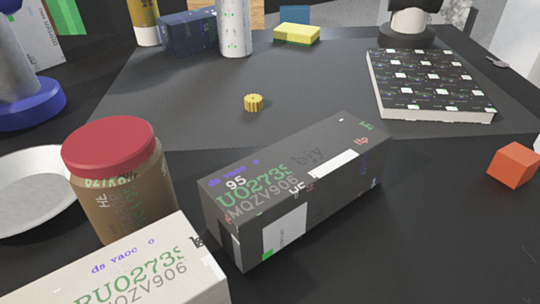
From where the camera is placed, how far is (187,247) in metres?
0.248

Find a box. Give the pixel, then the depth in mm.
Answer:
[291,186], 300 mm

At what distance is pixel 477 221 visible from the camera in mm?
350

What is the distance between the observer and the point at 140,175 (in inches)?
11.07

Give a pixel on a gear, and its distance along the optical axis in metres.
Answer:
(253, 102), 0.519 metres

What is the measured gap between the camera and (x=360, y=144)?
34.6 cm

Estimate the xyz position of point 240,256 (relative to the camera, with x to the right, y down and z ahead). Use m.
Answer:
(-0.026, 0.090, 0.292)

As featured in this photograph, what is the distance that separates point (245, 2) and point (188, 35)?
0.138 metres

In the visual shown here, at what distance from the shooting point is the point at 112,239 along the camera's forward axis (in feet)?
1.026

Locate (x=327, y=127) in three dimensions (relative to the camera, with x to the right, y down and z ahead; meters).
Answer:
(0.063, -0.027, 0.371)

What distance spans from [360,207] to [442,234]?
0.270ft

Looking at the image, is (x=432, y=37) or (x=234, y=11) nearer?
(x=234, y=11)

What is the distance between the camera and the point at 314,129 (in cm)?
36.8

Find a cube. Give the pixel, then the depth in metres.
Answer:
(514,164), 0.375 metres

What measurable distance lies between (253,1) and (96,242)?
1858 millimetres

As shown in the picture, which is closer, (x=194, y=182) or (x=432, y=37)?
(x=194, y=182)

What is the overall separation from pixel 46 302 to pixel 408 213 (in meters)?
0.327

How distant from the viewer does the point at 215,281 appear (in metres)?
0.226

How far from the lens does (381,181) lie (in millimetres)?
400

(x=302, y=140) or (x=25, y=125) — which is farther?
(x=25, y=125)

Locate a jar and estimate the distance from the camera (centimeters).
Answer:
(119, 175), 27.4 centimeters
